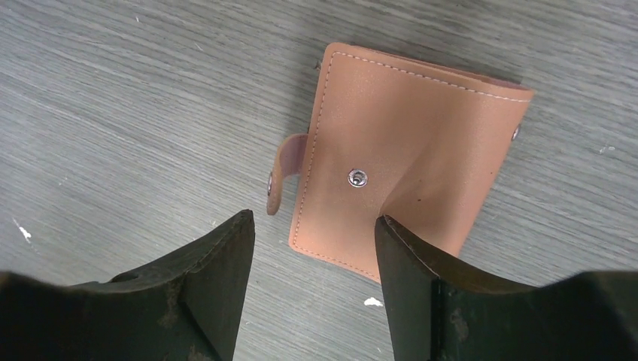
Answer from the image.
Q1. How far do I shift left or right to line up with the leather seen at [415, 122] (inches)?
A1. right: 1.5 inches

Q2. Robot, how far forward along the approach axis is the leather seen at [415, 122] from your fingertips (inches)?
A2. ~0.5 inches

